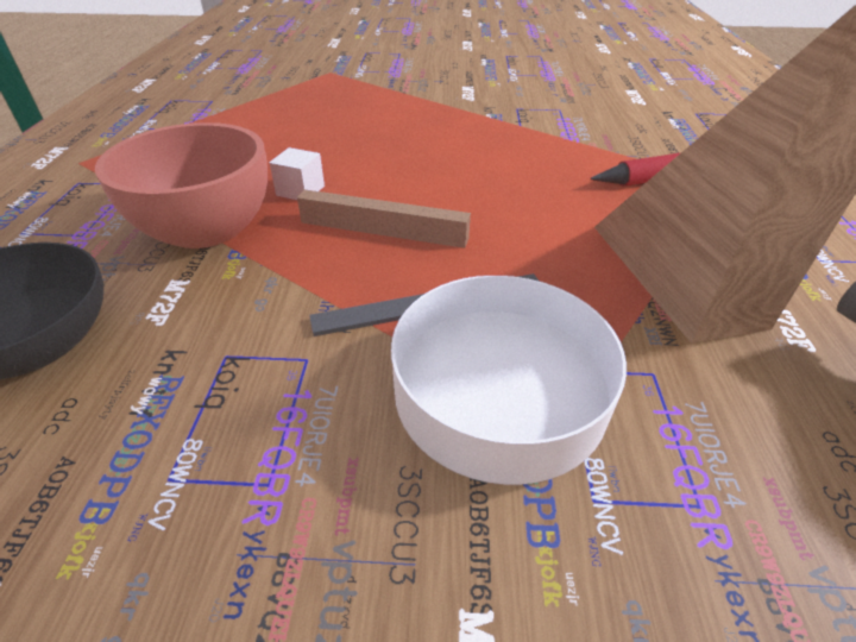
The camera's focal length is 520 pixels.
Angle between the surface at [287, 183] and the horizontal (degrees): 90
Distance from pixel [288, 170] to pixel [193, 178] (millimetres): 66
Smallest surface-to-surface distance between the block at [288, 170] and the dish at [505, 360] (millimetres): 162
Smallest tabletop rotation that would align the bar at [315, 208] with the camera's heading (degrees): 75
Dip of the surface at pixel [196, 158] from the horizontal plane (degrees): 74
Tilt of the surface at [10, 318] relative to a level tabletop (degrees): 0
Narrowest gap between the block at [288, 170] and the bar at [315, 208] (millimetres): 17
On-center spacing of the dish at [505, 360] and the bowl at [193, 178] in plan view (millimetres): 231
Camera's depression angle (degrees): 42
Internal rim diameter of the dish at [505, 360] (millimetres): 99
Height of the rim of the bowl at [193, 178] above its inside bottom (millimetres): 48
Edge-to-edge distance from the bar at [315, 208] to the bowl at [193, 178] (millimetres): 20
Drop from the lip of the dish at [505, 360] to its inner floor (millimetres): 23
